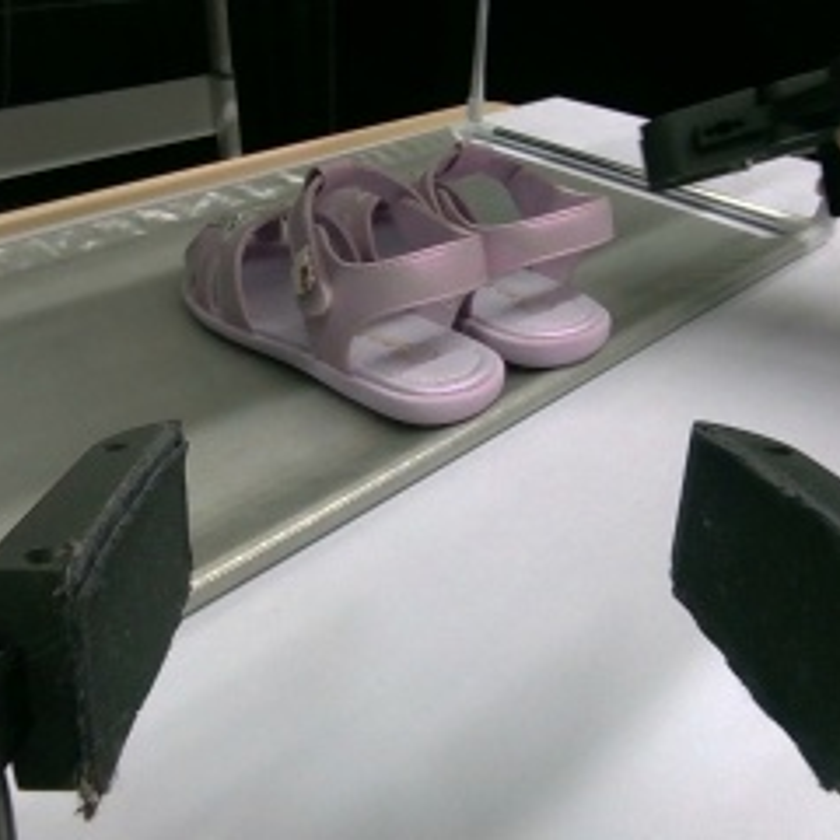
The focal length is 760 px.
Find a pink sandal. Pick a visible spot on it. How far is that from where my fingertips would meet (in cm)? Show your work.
Where the fingertips would meet: at (436, 463), depth ≈ 11.2 cm
Pink sandal: at (337, 309), depth ≈ 26.0 cm
Forward = object depth - fingertip depth = 26.0 - 11.2 = 14.8 cm
Right of the fingertips ≈ -2.0 cm
Down from the fingertips ≈ -4.4 cm
Straight-line distance = √(forward² + right² + down²) = √(14.8² + (-2.0)² + (-4.4)²) = 15.6 cm
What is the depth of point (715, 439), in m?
0.10
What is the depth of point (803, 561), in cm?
7.8
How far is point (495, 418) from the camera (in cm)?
27.3
